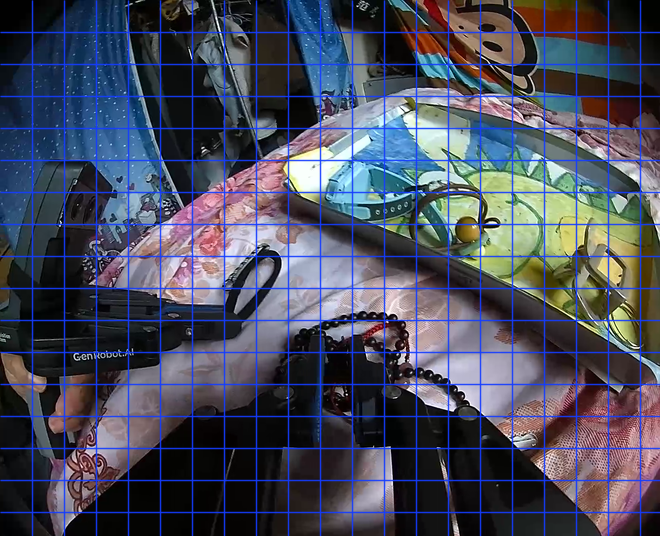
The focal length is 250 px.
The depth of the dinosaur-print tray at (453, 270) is 138 millimetres.
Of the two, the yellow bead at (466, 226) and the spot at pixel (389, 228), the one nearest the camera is the yellow bead at (466, 226).
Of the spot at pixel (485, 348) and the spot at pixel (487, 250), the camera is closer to the spot at pixel (485, 348).
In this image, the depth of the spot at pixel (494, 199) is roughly 187 millimetres.
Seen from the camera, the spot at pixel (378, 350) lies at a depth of 138 millimetres.
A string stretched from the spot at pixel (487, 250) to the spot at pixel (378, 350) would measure 108 millimetres.
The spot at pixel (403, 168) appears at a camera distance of 250 millimetres.
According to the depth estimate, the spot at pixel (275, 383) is 139 millimetres from the camera.
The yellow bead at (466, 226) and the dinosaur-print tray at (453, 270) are 35 millimetres apart.
